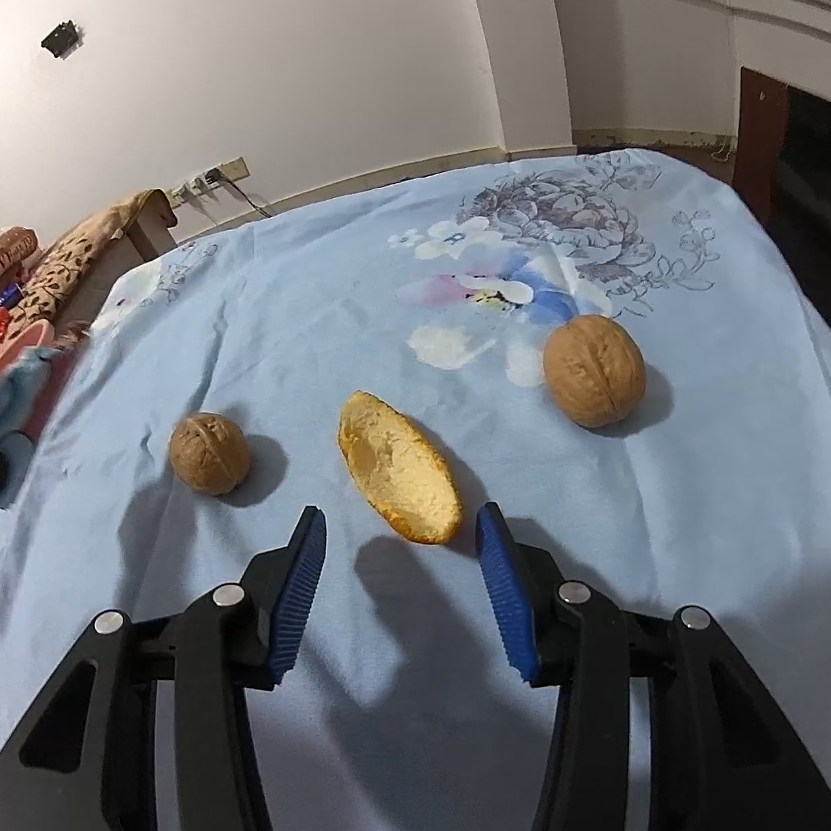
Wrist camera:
If the photo is rotated 180 degrees, on which side of the orange peel does the small walnut at (209, 452) appear, left or right? Right
Trading the positions of the larger walnut at (595, 369) and the small walnut at (209, 452), which of them, the small walnut at (209, 452) or the larger walnut at (595, 369), moves to the left? The larger walnut
If you traced a finger across the picture starting from its right side, would it hit the larger walnut at (595, 369) after the orange peel? No
